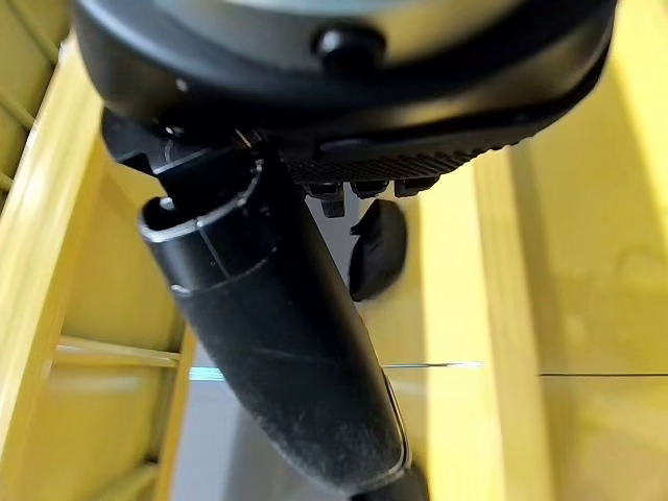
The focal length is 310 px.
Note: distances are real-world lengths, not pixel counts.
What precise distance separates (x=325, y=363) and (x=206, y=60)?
0.059m

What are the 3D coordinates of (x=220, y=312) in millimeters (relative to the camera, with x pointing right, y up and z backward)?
(-21, -10, -60)

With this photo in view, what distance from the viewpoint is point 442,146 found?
2.44 inches

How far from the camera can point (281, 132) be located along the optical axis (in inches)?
2.14

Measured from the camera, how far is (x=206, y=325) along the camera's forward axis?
6.2cm

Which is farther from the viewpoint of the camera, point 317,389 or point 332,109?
point 317,389

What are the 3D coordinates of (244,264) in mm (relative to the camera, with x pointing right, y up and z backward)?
(-16, -1, -57)

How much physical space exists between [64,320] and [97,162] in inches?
5.76

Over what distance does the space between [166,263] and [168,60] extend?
3.3 cm

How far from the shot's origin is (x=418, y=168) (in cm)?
7.4

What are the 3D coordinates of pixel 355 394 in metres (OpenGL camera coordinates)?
(0.005, -0.032, -0.075)

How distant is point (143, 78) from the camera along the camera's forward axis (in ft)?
0.155

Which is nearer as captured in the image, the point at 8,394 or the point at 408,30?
the point at 408,30

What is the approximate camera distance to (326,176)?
0.075 meters

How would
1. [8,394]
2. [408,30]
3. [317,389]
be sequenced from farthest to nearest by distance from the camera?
[8,394]
[317,389]
[408,30]

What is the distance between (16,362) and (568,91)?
0.338 metres

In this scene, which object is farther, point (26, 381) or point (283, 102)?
point (26, 381)

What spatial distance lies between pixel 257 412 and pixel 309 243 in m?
0.040

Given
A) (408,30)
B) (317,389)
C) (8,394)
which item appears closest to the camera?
(408,30)

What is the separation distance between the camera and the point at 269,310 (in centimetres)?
6.1

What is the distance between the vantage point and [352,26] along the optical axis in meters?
0.044

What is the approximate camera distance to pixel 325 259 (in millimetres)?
68
